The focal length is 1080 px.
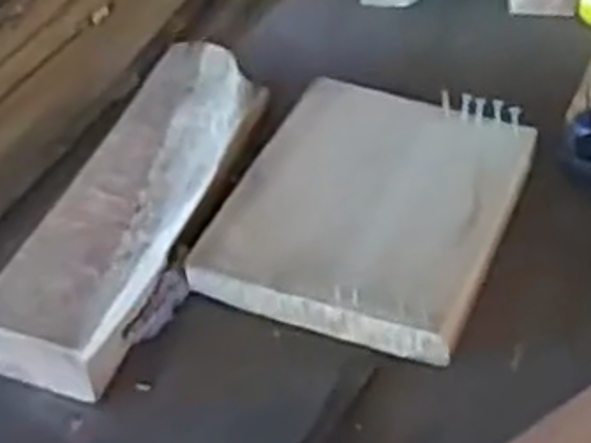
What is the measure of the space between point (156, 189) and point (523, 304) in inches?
7.99

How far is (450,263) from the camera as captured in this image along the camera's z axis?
21.74 inches

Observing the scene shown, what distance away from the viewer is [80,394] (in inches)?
20.65

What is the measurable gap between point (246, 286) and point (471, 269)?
11.6 centimetres

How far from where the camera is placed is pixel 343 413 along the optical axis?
1.693 feet

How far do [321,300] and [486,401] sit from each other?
0.093 meters

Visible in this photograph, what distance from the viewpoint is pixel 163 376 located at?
0.545 m

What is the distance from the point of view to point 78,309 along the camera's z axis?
525mm

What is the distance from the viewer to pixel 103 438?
0.520 metres

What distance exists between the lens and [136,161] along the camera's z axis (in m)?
0.598

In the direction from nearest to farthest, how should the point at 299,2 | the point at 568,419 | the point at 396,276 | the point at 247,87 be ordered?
1. the point at 568,419
2. the point at 396,276
3. the point at 247,87
4. the point at 299,2

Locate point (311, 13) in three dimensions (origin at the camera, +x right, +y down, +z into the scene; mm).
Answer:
(11, -144, 739)

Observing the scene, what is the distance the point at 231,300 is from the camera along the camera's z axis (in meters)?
0.558

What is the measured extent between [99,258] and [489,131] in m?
0.233

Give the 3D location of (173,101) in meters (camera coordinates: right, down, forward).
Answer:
(-0.072, -0.071, 0.634)

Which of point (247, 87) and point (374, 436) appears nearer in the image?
point (374, 436)

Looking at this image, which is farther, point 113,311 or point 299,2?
point 299,2

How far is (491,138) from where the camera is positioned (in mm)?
612

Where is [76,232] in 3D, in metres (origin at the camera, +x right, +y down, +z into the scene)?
(-0.114, 0.005, 0.560)

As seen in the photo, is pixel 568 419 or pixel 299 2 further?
pixel 299 2

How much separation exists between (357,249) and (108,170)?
0.148m

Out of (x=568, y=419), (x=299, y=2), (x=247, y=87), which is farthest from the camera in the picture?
(x=299, y=2)

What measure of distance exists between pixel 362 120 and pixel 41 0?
0.987 metres
